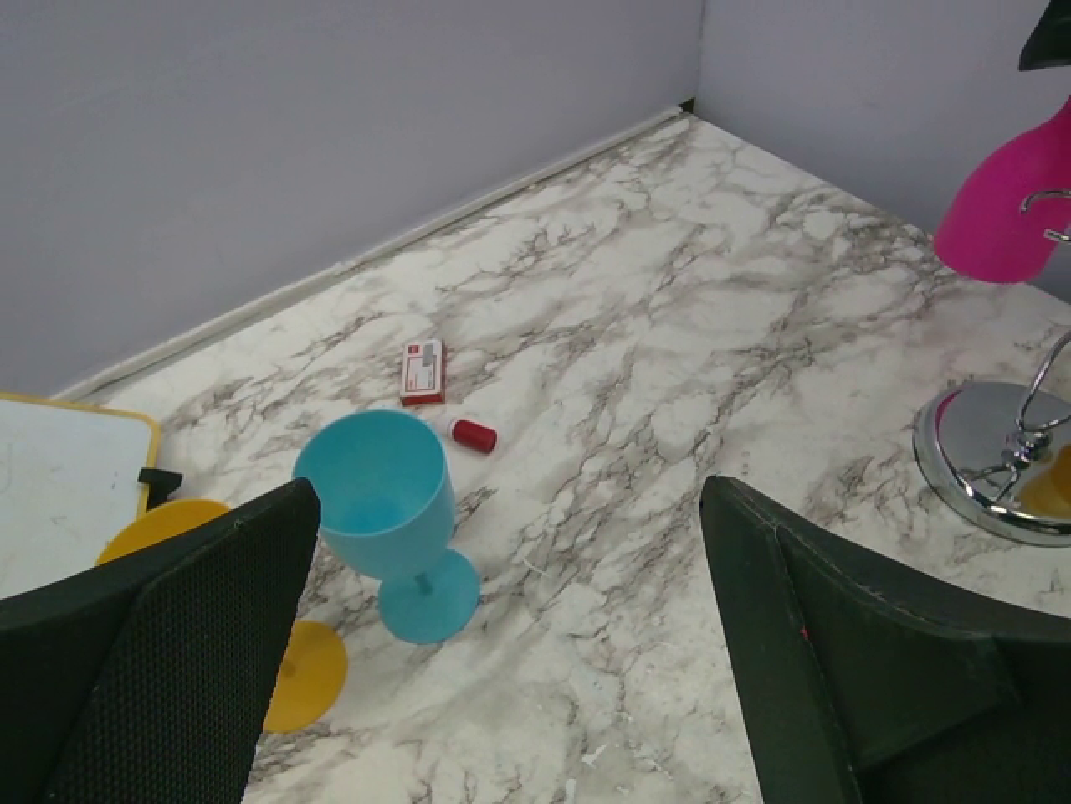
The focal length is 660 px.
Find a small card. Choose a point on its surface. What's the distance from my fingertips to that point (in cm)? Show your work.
Where the fingertips would meet: at (509, 492), depth: about 14.9 cm
Small card: at (424, 372), depth: about 60.0 cm
Forward = object depth - fingertip depth = 60.0 - 14.9 = 45.1 cm
Right of the fingertips: about -10.0 cm
Down from the fingertips: about -5.3 cm
Distance = sqrt(forward^2 + right^2 + down^2) = sqrt(45.1^2 + (-10.0)^2 + (-5.3)^2) = 46.5 cm
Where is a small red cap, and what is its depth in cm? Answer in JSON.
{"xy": [472, 434], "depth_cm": 55.0}
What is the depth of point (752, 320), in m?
0.637
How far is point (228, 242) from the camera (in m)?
0.654
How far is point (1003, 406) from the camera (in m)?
0.530
